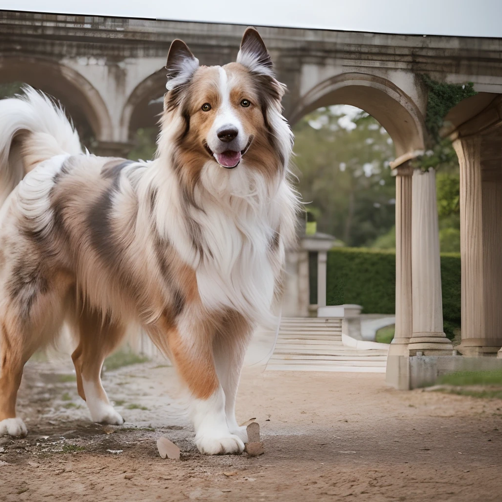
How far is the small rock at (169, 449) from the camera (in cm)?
301.2
